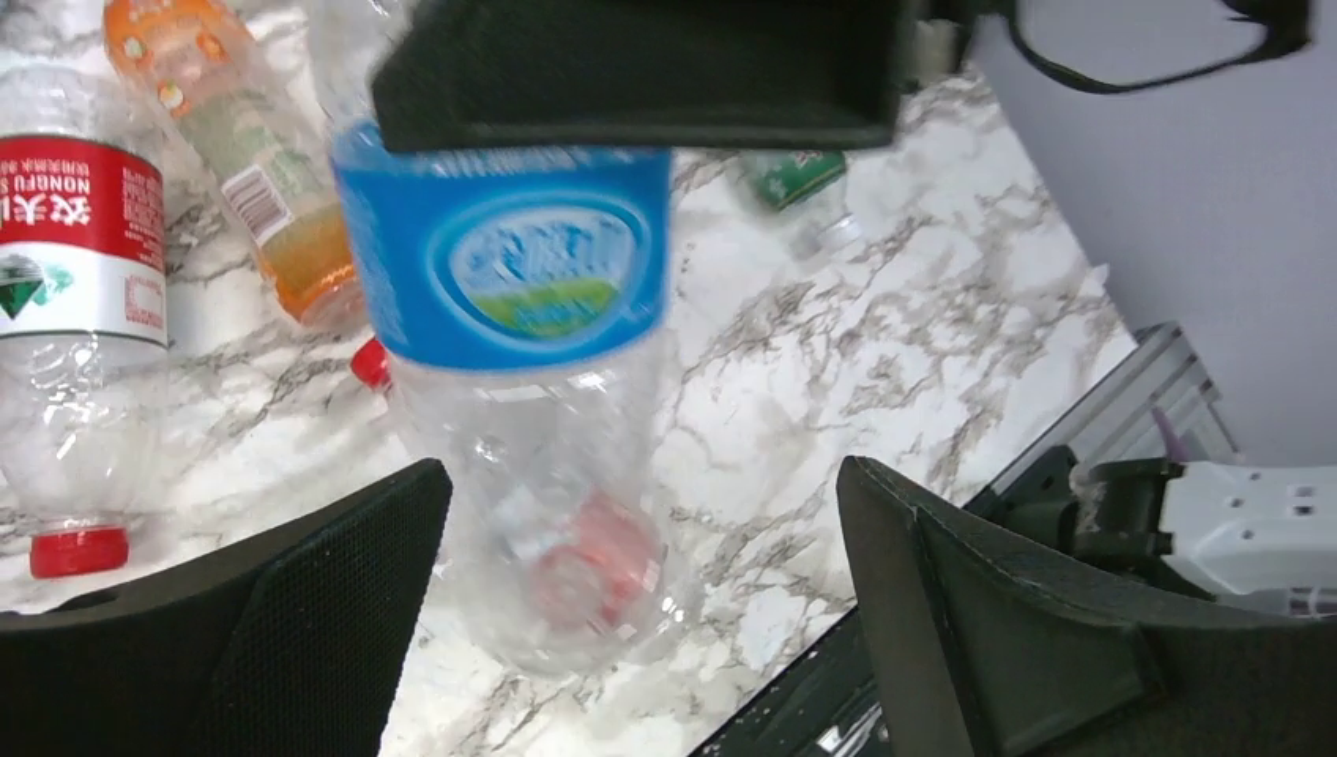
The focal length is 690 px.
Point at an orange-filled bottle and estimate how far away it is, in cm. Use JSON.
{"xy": [183, 51], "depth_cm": 32.5}
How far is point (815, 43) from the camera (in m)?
0.106
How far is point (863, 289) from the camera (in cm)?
53.4
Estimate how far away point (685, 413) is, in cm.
45.6
